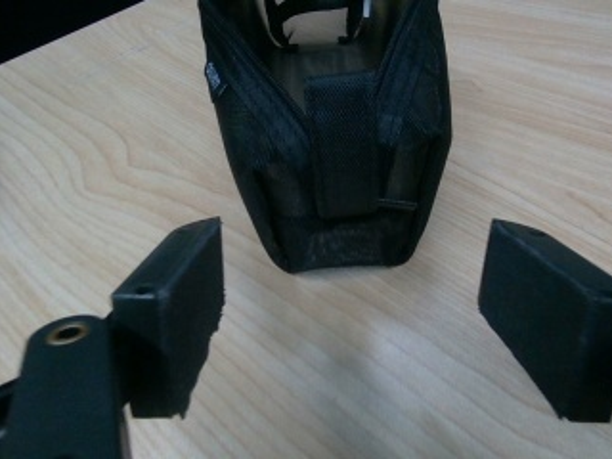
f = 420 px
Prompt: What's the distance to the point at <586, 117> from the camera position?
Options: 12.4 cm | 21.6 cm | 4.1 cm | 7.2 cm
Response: 21.6 cm

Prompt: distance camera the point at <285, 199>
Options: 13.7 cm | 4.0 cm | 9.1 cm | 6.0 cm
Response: 13.7 cm

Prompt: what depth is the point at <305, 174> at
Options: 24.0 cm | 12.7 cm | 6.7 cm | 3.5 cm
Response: 12.7 cm

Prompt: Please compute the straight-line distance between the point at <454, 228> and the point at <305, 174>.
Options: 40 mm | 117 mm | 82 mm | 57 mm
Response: 82 mm

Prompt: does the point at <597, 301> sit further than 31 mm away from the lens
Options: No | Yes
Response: Yes

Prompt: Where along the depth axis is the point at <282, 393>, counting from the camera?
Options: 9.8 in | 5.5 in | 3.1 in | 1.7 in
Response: 5.5 in

